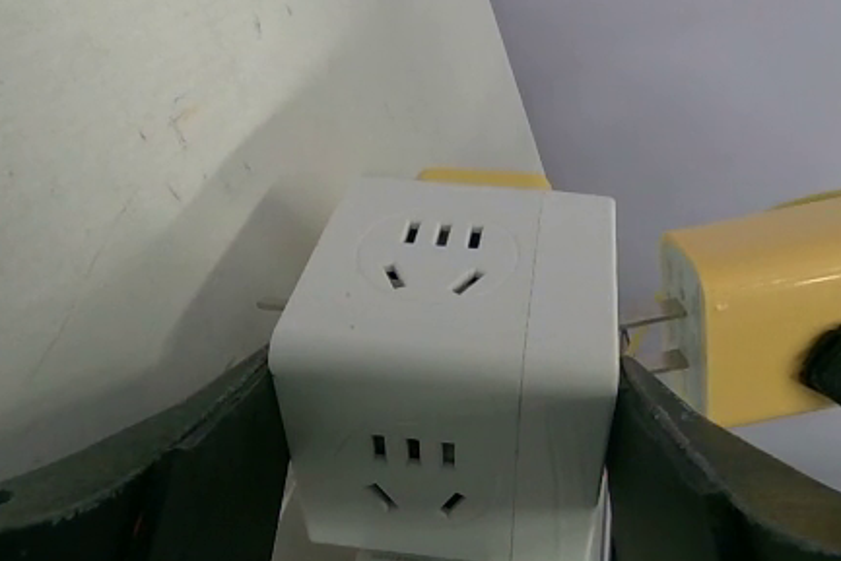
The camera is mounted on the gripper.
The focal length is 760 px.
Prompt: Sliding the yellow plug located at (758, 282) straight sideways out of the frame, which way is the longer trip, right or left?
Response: left

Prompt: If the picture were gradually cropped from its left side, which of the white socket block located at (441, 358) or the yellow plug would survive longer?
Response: the yellow plug

